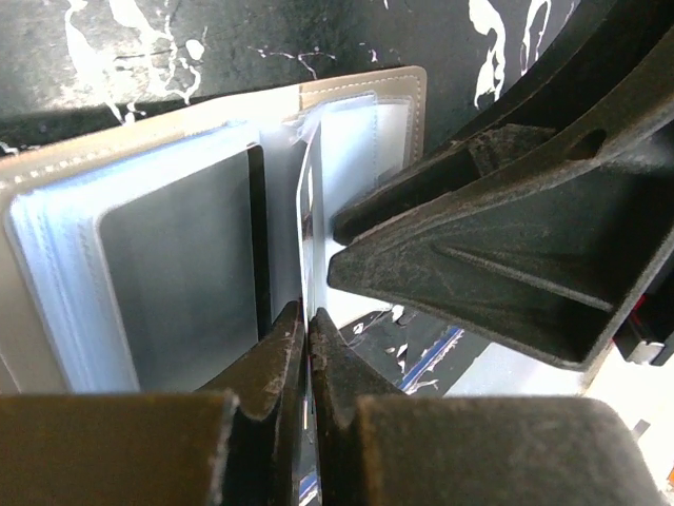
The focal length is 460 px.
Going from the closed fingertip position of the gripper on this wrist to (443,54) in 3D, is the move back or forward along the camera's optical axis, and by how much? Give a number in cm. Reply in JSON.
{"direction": "forward", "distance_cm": 3.2}

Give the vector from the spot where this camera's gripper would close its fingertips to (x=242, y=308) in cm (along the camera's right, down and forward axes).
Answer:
(-2.3, 0.0, 1.0)

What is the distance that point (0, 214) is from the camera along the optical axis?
9.7 cm

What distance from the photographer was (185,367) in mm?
150

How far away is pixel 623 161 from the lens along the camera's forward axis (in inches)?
4.15

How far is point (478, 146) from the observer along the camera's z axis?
0.480 ft

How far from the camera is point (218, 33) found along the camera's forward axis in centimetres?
11.7

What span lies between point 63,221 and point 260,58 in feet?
0.224

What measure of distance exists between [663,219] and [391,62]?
9.9 cm

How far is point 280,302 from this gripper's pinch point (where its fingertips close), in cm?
1.9

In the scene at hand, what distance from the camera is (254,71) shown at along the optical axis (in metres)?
0.128

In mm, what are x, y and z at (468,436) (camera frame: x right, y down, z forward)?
(9, 13, 32)

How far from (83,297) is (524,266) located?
120mm

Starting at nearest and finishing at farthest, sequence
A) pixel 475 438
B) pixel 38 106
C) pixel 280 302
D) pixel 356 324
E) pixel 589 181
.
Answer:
1. pixel 475 438
2. pixel 38 106
3. pixel 589 181
4. pixel 280 302
5. pixel 356 324

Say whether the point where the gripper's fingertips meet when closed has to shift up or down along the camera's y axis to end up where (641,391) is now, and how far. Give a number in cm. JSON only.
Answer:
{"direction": "down", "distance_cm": 17.0}

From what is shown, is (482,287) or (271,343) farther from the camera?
(482,287)

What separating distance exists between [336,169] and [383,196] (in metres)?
0.020

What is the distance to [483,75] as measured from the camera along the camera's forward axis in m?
0.205

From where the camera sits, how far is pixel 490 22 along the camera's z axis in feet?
0.634

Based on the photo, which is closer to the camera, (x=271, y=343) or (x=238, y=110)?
(x=271, y=343)

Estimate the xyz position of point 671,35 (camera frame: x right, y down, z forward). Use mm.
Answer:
(72, -47, 101)

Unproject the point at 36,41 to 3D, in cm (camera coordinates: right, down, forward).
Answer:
(-6.2, -4.4, 9.1)

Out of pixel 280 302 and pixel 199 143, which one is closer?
pixel 199 143

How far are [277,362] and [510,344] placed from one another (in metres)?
0.078

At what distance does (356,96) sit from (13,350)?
0.418ft

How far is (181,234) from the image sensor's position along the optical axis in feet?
0.426

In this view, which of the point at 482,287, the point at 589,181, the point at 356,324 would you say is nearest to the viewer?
the point at 589,181
